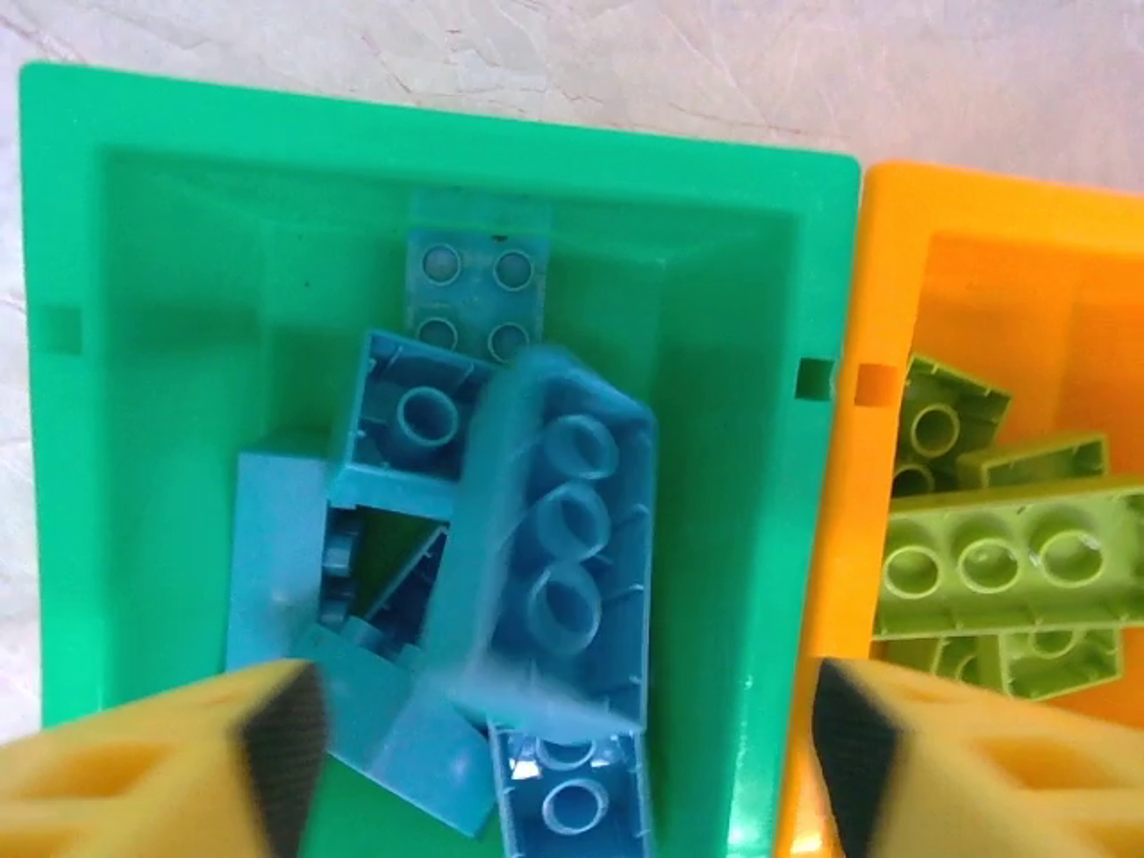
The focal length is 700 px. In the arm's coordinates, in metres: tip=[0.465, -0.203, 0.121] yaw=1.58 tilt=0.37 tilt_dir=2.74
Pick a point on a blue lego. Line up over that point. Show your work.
Blue lego: at (533, 639)
Where the gripper would land: (541, 616)
Error right in the image ≈ -0.001 m
Error up in the image ≈ -0.004 m
Image right, in the arm's axes = (cos(yaw), sin(yaw)) = (cos(1.58), sin(1.58)) = (-0.009, 1.000)
Image up, in the arm's axes = (-sin(yaw), cos(yaw)) = (-1.000, -0.009)
Move = error right × image right + error up × image up = -0.001 × (-0.009, 1.000) + (-0.004) × (-1.000, -0.009) = (0.004, -0.001) m
New position = tip + move = (0.465, -0.203) + (0.004, -0.001) = (0.469, -0.204) m
Distance to move = √(0.004² + (-0.001)²) = 0.004 m
Lined up already (within 0.02 m)? 0.004 < 0.02, so yes
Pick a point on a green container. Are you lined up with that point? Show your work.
Green container: at (217, 231)
Where the gripper would land: (541, 616)
Error right in the image ≈ -0.058 m
Error up in the image ≈ 0.069 m
Image right, in the arm's axes = (cos(yaw), sin(yaw)) = (cos(1.58), sin(1.58)) = (-0.009, 1.000)
Image up, in the arm's axes = (-sin(yaw), cos(yaw)) = (-1.000, -0.009)
Move = error right × image right + error up × image up = -0.058 × (-0.009, 1.000) + 0.069 × (-1.000, -0.009) = (-0.068, -0.059) m
New position = tip + move = (0.465, -0.203) + (-0.068, -0.059) = (0.397, -0.262) m
Distance to move = √((-0.068)² + (-0.059)²) = 0.090 m
Lined up (within 0.02 m)? 0.090 ≥ 0.02, so no
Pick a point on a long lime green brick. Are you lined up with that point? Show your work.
Long lime green brick: at (1023, 558)
Where the gripper would land: (541, 616)
Error right in the image ≈ 0.109 m
Error up in the image ≈ -0.001 m
Image right, in the arm's axes = (cos(yaw), sin(yaw)) = (cos(1.58), sin(1.58)) = (-0.009, 1.000)
Image up, in the arm's axes = (-sin(yaw), cos(yaw)) = (-1.000, -0.009)
Move = error right × image right + error up × image up = 0.109 × (-0.009, 1.000) + (-0.001) × (-1.000, -0.009) = (0.000, 0.109) m
New position = tip + move = (0.465, -0.203) + (0.000, 0.109) = (0.465, -0.094) m
Distance to move = √(0.000² + 0.109²) = 0.109 m
Lined up (within 0.02 m)? 0.109 ≥ 0.02, so no
